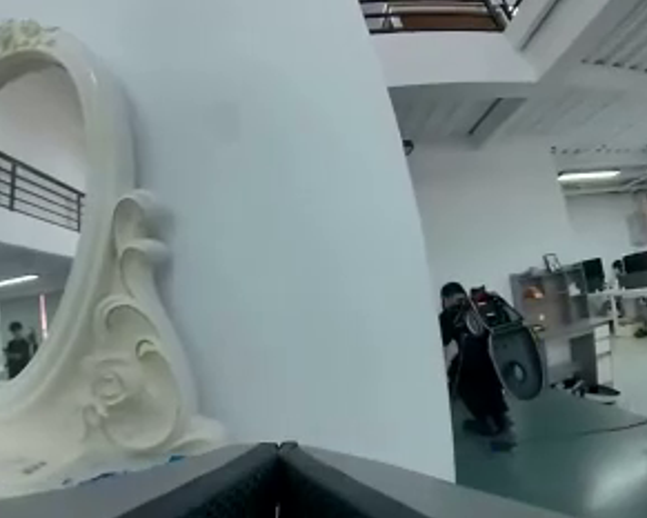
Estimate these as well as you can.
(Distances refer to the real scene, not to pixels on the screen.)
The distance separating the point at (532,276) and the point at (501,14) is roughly 2.477 m.
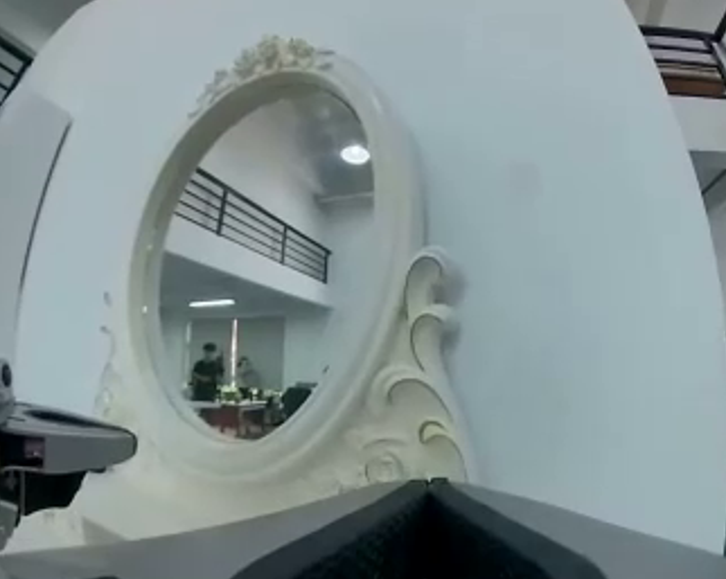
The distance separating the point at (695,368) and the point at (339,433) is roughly 0.414 m.
